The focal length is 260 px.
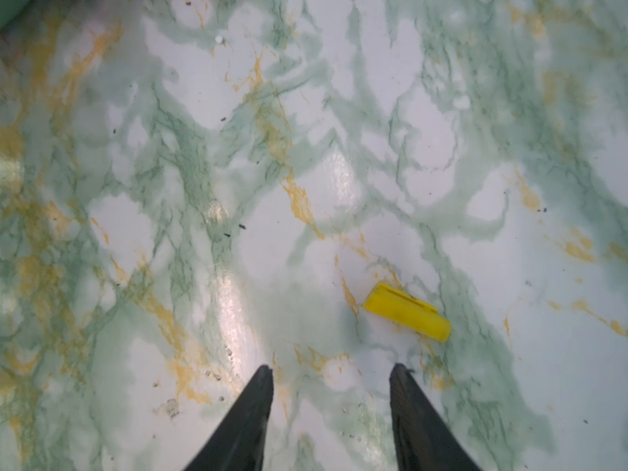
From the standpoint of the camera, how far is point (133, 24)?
0.552 feet

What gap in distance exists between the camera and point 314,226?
0.14 meters

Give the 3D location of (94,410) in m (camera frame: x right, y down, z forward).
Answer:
(-0.125, 0.093, 0.157)

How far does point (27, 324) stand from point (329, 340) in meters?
0.18

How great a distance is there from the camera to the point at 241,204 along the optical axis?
0.15 meters

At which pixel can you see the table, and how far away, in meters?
[177, 164], 0.158 meters

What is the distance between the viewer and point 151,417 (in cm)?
15.2

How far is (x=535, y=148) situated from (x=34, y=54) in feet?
1.01

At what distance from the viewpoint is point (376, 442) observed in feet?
0.44

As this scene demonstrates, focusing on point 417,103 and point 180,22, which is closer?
point 417,103

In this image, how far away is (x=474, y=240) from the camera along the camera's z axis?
0.13 meters

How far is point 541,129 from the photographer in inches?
5.16

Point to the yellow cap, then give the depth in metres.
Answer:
[408, 312], 0.127 metres

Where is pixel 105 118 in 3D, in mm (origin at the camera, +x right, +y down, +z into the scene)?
(-129, -68, 167)

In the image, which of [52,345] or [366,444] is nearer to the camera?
[366,444]

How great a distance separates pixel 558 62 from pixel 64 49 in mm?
295

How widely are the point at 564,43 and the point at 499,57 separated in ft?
0.11

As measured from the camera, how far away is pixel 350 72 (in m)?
0.15
